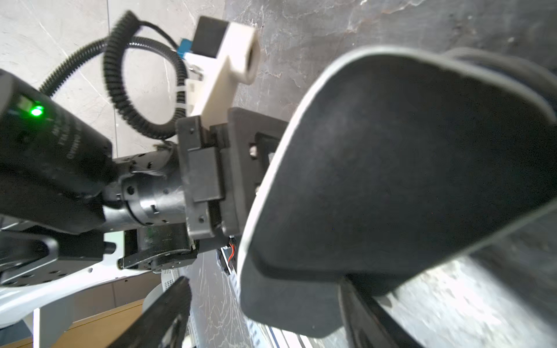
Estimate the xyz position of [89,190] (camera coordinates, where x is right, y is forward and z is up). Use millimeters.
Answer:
(-107, 117, -9)

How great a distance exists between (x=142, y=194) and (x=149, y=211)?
0.012m

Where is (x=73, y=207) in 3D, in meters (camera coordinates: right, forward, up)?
(-0.108, 0.108, -0.017)

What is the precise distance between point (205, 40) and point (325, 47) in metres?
0.110

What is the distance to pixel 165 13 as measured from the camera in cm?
38.2

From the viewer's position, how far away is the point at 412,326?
128mm

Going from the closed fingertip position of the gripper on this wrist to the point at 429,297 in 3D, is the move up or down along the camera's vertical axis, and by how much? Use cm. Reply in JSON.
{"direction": "down", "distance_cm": 2.0}

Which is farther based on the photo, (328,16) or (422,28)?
(328,16)

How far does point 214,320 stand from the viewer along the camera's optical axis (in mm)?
440

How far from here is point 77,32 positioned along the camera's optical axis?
34.9 centimetres

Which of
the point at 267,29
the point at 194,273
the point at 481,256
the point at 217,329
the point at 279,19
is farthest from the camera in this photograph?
the point at 194,273

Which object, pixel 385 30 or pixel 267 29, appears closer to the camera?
pixel 385 30

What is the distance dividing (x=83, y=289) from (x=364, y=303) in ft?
0.755

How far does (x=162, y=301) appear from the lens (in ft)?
0.247

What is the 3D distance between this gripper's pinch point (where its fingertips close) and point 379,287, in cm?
5.6

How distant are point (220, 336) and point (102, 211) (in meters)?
0.407

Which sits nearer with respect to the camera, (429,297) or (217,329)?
(429,297)

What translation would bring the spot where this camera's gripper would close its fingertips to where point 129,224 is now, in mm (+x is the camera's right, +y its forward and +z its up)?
(-98, 42, 18)

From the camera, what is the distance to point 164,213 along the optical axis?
0.130m

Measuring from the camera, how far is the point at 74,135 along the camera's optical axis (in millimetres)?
107

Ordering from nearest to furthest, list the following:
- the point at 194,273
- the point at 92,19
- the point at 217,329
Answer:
the point at 92,19
the point at 217,329
the point at 194,273

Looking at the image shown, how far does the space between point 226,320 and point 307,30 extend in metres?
0.459

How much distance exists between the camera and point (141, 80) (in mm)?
431

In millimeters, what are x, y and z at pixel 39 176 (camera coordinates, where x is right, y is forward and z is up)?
(-110, 94, -1)

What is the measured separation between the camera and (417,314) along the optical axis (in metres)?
0.125

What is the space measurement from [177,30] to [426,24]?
1.470ft

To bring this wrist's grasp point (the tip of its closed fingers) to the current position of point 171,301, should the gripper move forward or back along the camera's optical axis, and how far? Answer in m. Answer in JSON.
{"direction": "back", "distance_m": 0.019}
